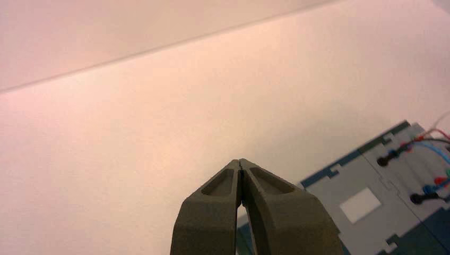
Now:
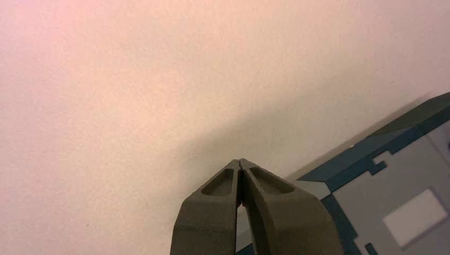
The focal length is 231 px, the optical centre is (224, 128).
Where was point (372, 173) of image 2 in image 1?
[330, 177]
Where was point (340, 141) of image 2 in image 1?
[318, 169]
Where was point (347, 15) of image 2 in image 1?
[316, 87]
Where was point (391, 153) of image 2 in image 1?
[341, 165]
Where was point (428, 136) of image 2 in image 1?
[363, 155]
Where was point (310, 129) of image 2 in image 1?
[295, 160]
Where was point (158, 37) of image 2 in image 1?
[190, 101]
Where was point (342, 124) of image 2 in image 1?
[318, 157]
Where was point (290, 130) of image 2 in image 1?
[280, 161]
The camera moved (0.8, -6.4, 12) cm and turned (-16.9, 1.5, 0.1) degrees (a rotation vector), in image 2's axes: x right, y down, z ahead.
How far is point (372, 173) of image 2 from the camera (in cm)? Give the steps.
Match in image 1: (330, 177)
Lens distortion: small
Without the rotation = (330, 177) rotated by (16.9, -1.5, -0.1) degrees = (321, 108)
Parallax in y = 108 - 173 = -65 px
Pixels from centre = 108 - 128 = -20 px
Depth = (focal length * move down - pixels from centre * move ahead) / parallax = (231 * (-6.4) - (-20) * 12) / (-65) = (-1478.4 - (-240)) / (-65) = -1238.4 / (-65) = 19.1 cm
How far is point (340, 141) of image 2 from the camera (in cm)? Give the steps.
Match in image 1: (318, 169)
Lens distortion: small
Without the rotation = (318, 169) rotated by (16.9, -1.5, -0.1) degrees = (310, 100)
Parallax in y = 100 - 141 = -41 px
Pixels from centre = 100 - 128 = -28 px
Depth = (focal length * move down - pixels from centre * move ahead) / parallax = (231 * (-6.4) - (-28) * 12) / (-41) = (-1478.4 - (-336)) / (-41) = -1142.4 / (-41) = 27.9 cm
